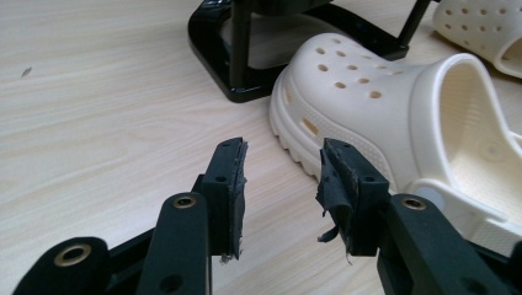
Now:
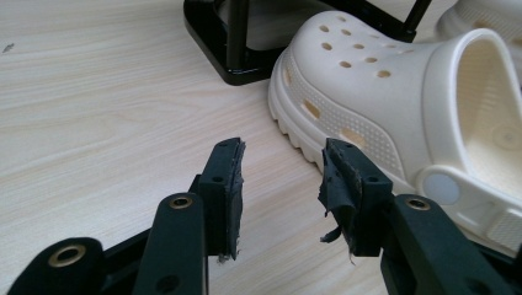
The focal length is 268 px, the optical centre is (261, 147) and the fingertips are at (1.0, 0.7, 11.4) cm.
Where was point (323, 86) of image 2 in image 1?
[320, 106]
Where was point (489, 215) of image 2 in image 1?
[471, 224]
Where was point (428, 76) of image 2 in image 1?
[414, 98]
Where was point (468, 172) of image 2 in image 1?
[452, 185]
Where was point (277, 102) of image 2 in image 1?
[278, 119]
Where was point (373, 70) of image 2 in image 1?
[366, 91]
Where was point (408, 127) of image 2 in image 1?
[397, 144]
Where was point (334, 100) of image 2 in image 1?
[330, 118]
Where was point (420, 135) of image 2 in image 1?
[409, 152]
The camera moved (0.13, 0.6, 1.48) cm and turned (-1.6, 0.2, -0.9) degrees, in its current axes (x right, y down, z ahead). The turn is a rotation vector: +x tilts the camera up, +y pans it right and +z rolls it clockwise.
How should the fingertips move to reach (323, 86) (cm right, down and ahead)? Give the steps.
Same point in image 1: (320, 106)
Lens distortion: small
Corrected for the turn = (320, 106) rotated by (1.6, -0.2, 0.9) degrees = (320, 99)
Shift in y = 99 - 86 = 13 px
Pixels from centre = 99 - 147 = -48 px
Depth = (focal length * move down - pixels from centre * move ahead) / shift = (268 * 0.6 - (-48) * 1.48) / 13 = (160.8 - (-71.04)) / 13 = 231.84 / 13 = 17.8 cm
Right of the camera = (x - centre x) * depth / focal length = (323 - 261) * 17.8 / 268 = 4.1 cm
Down from the camera = (y - centre y) * depth / focal length = (86 - 147) * 17.8 / 268 = -4.1 cm
Offset = (right, down, depth) - fingertips = (4.1, -4.1, 17.8) - (1.0, 0.7, 11.4) = (3.1, -4.8, 6.4) cm
Is that point where the fingertips would close? no
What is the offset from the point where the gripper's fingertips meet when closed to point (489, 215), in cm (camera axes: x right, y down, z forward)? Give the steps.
Same point in image 1: (471, 224)
Lens distortion: small
Corrected for the turn = (471, 224) rotated by (1.6, -0.2, 0.9) degrees = (467, 219)
Shift in x = 467 - 489 = -22 px
Pixels from centre = 467 - 261 = 206 px
Depth = (focal length * move right - pixels from centre * move ahead) / shift = (268 * 0.13 - 206 * 1.48) / (-22) = (34.84 - 304.88) / (-22) = -270.04 / (-22) = 12.3 cm
Right of the camera ≈ 10.6 cm
Down from the camera ≈ 3.2 cm
Offset = (right, down, depth) - fingertips = (10.6, 3.2, 12.3) - (1.0, 0.7, 11.4) = (9.6, 2.5, 0.9) cm
Is that point where the fingertips would close? no
